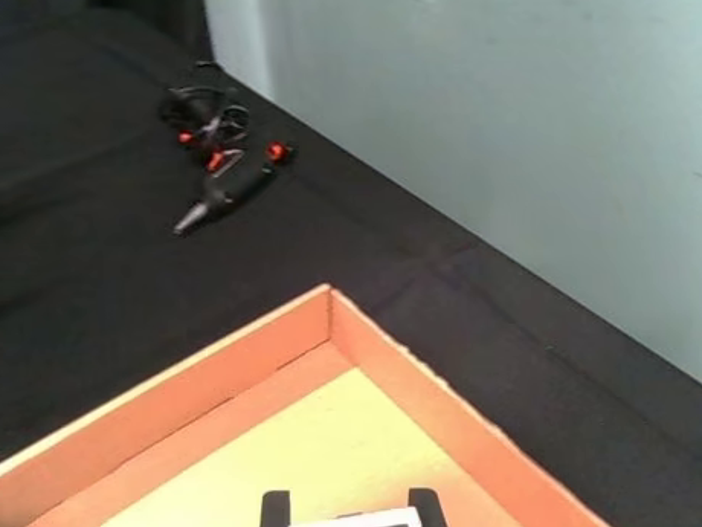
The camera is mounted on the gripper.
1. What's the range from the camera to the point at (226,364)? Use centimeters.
29.0
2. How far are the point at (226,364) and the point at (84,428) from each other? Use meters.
0.072
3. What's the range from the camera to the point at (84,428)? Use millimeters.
248
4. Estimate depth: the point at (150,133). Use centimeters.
50.4
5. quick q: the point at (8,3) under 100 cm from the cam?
yes
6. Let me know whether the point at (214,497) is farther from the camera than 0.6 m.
no
